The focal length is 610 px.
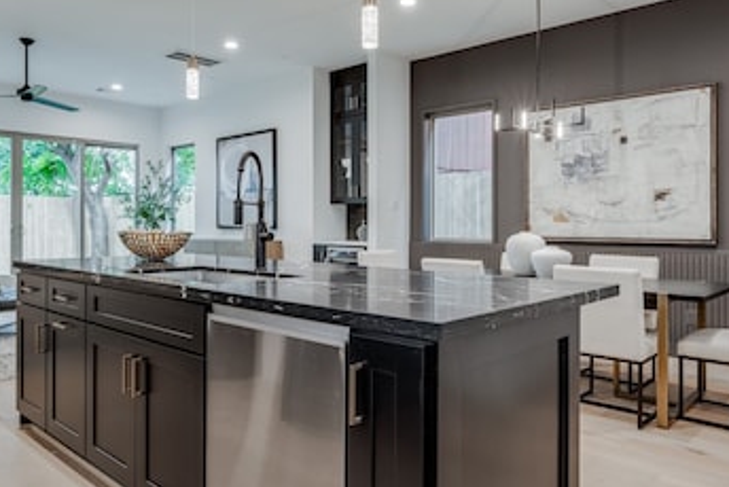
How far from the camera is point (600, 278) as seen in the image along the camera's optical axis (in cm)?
315

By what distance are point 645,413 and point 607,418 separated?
0.73 feet

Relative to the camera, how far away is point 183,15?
494 cm

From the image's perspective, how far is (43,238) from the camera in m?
7.84

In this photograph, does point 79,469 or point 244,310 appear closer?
point 244,310

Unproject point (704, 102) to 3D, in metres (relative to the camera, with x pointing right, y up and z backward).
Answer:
(2.51, 1.05, -4.63)

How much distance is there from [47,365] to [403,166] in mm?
4370

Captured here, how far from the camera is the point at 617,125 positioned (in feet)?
16.6

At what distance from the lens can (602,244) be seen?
5.19 metres

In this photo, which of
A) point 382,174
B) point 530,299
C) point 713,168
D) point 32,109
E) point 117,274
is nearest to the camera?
point 530,299

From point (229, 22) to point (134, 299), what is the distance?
12.0ft

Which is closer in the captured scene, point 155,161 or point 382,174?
point 382,174

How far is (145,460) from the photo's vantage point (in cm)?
213

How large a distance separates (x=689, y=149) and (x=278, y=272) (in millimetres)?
3714

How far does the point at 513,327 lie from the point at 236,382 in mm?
790

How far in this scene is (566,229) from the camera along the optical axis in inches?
211

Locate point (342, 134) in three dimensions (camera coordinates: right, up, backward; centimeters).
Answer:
(-26, 122, -675)

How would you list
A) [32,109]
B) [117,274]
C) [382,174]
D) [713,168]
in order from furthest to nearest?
[32,109] > [382,174] > [713,168] > [117,274]

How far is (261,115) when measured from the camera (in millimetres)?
7333

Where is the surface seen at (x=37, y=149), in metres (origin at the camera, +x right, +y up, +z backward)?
(-4.30, 1.24, -7.73)

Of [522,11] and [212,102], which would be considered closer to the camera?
[522,11]

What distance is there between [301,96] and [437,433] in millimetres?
5940

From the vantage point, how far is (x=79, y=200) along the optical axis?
322 inches
